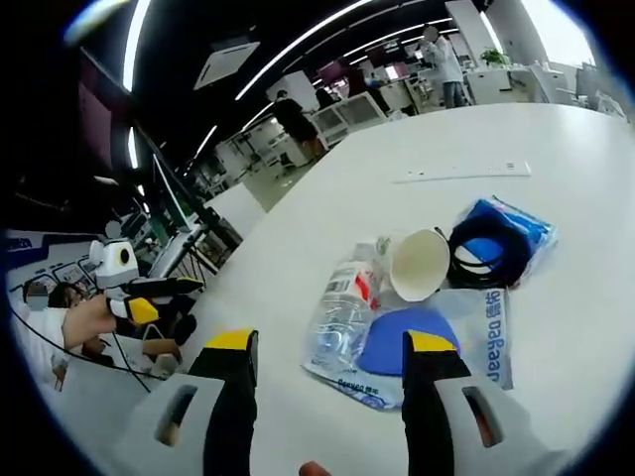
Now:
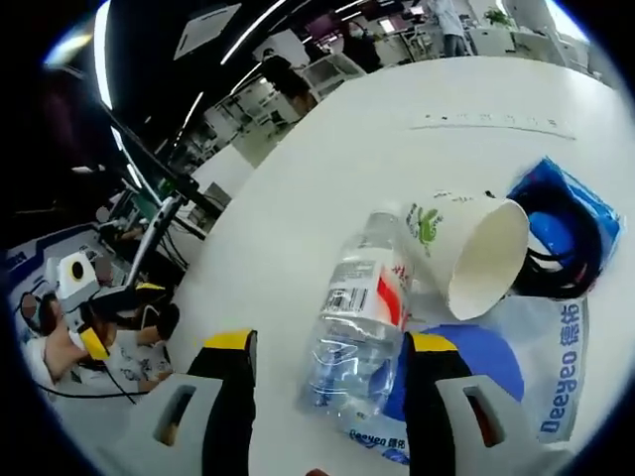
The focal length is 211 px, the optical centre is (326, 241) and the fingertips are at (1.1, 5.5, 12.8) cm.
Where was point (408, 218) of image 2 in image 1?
[377, 244]
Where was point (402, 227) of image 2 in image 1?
[374, 250]
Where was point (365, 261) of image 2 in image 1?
[349, 268]
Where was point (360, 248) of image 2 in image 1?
[348, 262]
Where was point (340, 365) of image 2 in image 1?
[332, 335]
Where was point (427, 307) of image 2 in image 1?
[390, 298]
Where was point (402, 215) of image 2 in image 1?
[375, 243]
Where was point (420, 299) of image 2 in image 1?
[386, 293]
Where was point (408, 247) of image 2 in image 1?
[376, 261]
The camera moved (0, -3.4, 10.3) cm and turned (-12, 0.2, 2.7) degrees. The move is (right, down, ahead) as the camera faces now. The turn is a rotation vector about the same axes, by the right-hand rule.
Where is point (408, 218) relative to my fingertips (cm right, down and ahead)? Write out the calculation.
Same point in image 1: (377, 244)
Lens distortion: too large to triangulate
Estimated depth ~ 14.0 cm
Right of the camera ~ 5.7 cm
Down from the camera ~ -1.6 cm
Offset = (right, down, depth) - fingertips = (5.7, -1.6, 14.0) - (1.1, 5.5, 12.8) = (4.6, -7.1, 1.2) cm
Between the fingers? no
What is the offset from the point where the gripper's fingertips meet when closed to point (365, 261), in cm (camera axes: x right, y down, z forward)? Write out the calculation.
Same point in image 1: (349, 268)
Lens distortion: small
Without the rotation = (349, 268) rotated by (12, -0.2, -2.7) degrees = (348, 223)
Disparity in y = 223 - 261 = -38 px
Pixels from centre = 223 - 241 = -18 px
Depth = (focal length * move down - pixels from centre * move ahead) / disparity = (211 * (-3.4) - (-18) * 10.3) / (-38) = (-717.4 - (-185.4)) / (-38) = -532 / (-38) = 14.0 cm
Right of the camera = (x - centre x) * depth / focal length = (365 - 326) * 14.0 / 211 = 2.6 cm
Down from the camera = (y - centre y) * depth / focal length = (261 - 241) * 14.0 / 211 = 1.3 cm
Offset = (right, down, depth) - fingertips = (2.6, 1.3, 14.0) - (1.1, 5.5, 12.8) = (1.5, -4.2, 1.2) cm
Between the fingers? no
